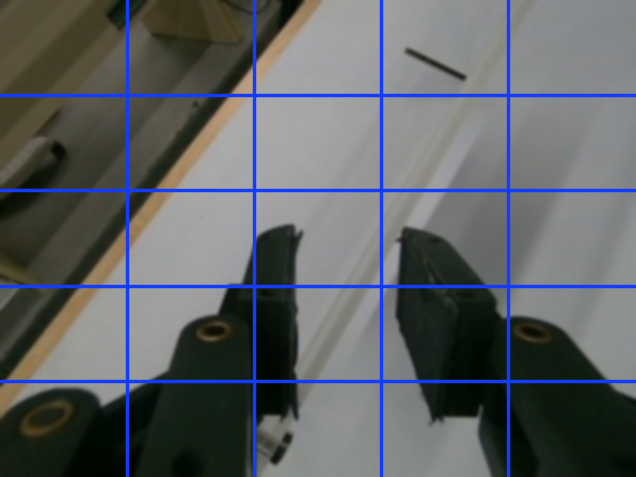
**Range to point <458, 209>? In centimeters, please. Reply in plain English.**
The depth of point <458, 209> is 33.7 centimetres.

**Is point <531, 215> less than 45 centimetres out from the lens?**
yes

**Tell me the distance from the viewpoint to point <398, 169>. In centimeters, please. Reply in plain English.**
Looking through the camera, point <398, 169> is about 37.4 centimetres away.

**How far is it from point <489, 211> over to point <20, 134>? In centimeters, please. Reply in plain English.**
The 3D distance between point <489, 211> and point <20, 134> comes to 133.5 centimetres.

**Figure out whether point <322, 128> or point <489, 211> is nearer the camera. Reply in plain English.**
Point <489, 211> and point <322, 128> differ in depth, and the closer of them is point <489, 211>.

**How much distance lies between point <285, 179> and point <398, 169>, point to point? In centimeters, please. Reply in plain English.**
The 3D distance between point <285, 179> and point <398, 169> comes to 10.7 centimetres.

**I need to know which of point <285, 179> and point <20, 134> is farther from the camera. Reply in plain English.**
Looking at point <285, 179> and point <20, 134>, the one further back is point <20, 134>.

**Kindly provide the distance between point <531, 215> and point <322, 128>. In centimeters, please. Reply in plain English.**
The distance from point <531, 215> to point <322, 128> is 21.0 centimetres.

